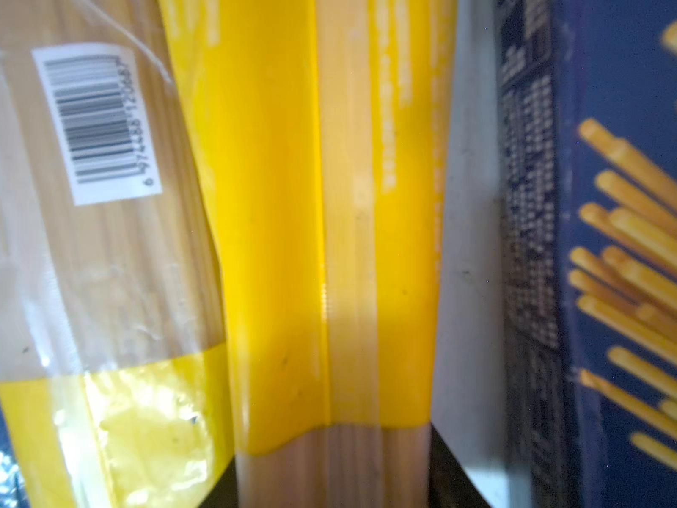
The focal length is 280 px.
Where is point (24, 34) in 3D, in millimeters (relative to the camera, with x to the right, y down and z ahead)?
(-81, -53, 73)

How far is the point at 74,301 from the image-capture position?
0.082 meters

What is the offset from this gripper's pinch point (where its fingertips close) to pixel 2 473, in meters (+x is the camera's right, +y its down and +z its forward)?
(-0.124, 0.027, 0.010)

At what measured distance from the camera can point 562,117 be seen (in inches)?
2.29

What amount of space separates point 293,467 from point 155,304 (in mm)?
58

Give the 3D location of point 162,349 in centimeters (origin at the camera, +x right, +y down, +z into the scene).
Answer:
(-5.3, 2.7, 8.6)

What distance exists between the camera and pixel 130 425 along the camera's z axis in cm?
8.6

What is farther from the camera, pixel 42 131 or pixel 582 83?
pixel 42 131

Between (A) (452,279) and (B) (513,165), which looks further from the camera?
(A) (452,279)

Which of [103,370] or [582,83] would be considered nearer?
[582,83]

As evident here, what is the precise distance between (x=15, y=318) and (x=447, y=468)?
126 mm

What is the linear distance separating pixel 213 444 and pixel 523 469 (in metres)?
0.093

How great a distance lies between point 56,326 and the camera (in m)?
0.083

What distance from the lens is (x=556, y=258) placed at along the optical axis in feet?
0.205

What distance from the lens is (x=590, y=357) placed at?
6.2 cm

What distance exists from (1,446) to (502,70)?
0.205m

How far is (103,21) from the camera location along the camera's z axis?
76 mm

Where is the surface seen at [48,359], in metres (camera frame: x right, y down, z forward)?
(-0.087, 0.030, 0.085)

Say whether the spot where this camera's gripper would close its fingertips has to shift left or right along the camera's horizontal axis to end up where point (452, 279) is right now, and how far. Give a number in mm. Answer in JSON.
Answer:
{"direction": "right", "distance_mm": 40}

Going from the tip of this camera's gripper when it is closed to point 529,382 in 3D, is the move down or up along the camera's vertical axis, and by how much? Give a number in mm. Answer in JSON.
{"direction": "up", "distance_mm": 18}

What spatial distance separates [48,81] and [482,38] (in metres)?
0.123

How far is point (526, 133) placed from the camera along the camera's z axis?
67mm

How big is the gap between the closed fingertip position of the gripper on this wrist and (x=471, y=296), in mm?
59

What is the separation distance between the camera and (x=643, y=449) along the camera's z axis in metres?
0.061

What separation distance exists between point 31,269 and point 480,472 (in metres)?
0.157
